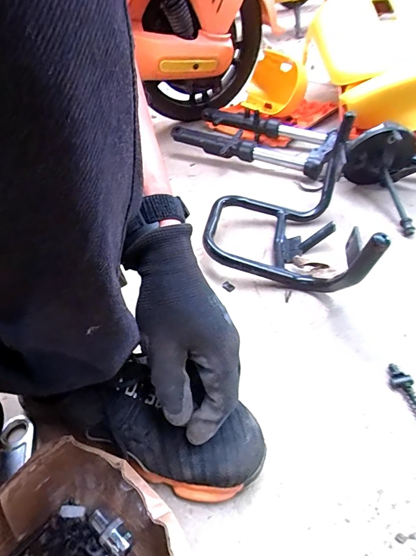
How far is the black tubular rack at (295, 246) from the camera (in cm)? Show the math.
Edge pixels: (202, 235), (347, 138)
Actual size ≈ 26.1 cm
Size in the image = √((347 - 202)² + (235 - 138)²) = 174 px
Focal length ≈ 360 px
Distance from the camera = focal length × actual size / size in the image = 360 × 26.1 / 174 = 54.0 cm
